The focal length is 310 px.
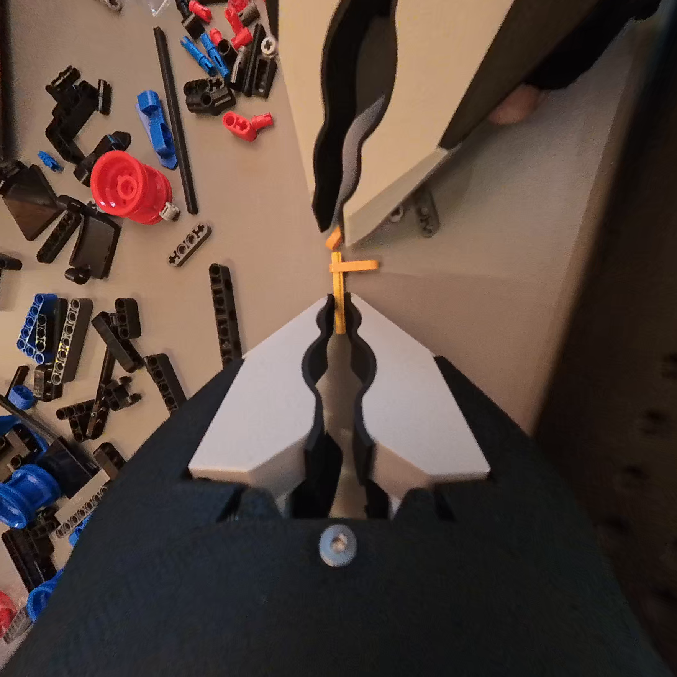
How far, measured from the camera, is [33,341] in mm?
192

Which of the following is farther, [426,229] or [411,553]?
[426,229]

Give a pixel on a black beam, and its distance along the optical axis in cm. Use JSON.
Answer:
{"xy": [224, 317], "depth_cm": 16.1}

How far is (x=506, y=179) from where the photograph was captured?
13.2cm

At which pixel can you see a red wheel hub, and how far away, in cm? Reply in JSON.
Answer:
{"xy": [132, 187], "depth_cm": 16.1}

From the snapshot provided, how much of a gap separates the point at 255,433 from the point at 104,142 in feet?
0.626

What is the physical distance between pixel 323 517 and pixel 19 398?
0.663ft

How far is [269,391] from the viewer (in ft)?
0.274

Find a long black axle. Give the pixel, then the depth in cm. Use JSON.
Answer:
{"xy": [175, 120], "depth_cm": 15.8}

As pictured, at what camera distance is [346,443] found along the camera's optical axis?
161mm

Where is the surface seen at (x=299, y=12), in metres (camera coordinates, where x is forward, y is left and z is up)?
(0.083, 0.011, 0.090)

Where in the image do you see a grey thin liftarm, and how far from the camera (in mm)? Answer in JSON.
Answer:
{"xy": [427, 217], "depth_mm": 138}

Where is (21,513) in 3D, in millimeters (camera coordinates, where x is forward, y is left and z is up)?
(183, 183, -101)

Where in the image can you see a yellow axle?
[338, 305]

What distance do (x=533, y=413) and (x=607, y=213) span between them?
0.290ft

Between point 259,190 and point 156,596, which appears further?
point 259,190

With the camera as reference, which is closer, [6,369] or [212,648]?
[212,648]

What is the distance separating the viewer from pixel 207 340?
172 mm

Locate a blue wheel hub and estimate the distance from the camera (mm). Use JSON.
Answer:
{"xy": [19, 494], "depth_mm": 183}

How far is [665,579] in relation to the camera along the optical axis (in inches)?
4.61

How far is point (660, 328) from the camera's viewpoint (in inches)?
4.29

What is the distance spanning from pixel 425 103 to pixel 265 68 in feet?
0.385

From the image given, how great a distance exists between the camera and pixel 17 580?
0.733 feet
